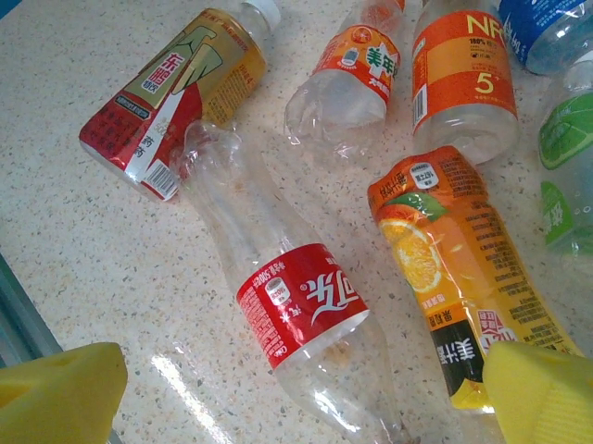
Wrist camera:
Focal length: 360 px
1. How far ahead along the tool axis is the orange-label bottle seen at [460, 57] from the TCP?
~16.2 centimetres
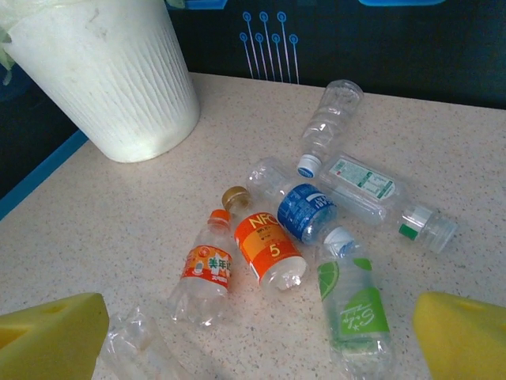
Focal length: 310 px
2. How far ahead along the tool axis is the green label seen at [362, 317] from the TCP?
~13.2 centimetres
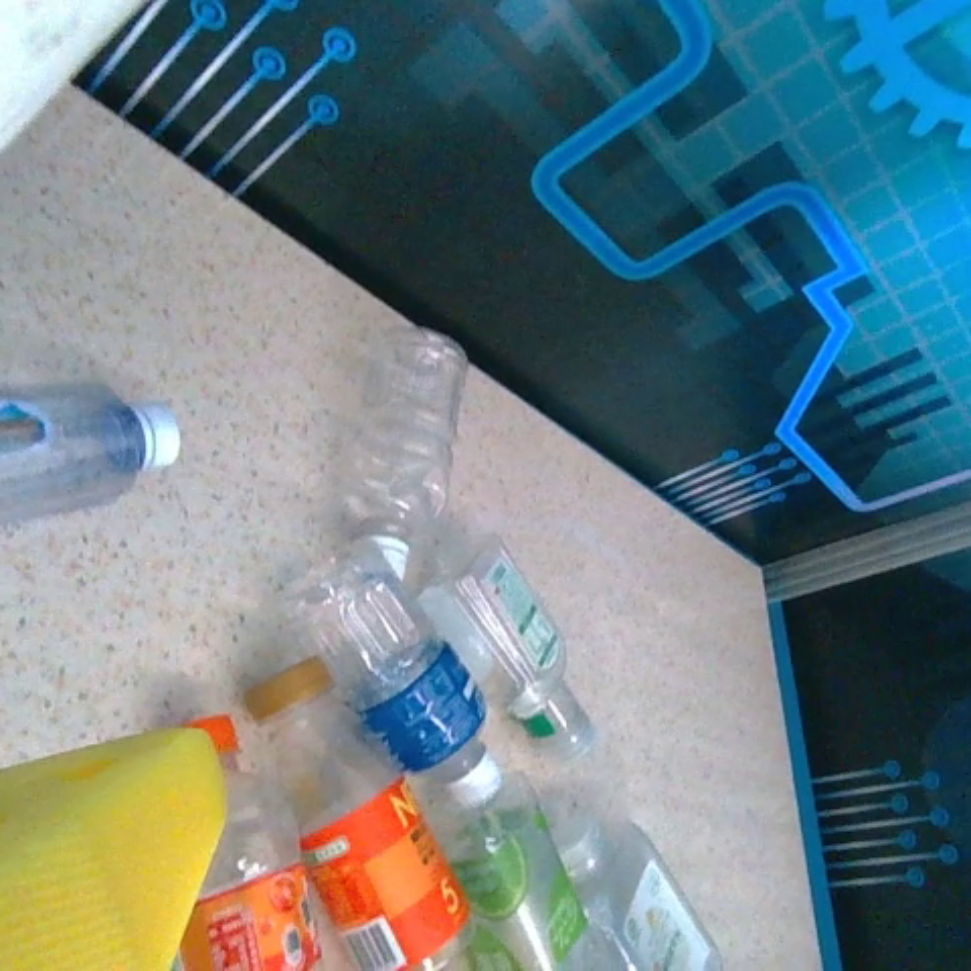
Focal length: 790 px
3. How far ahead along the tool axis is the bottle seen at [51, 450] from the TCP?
~21.9 centimetres
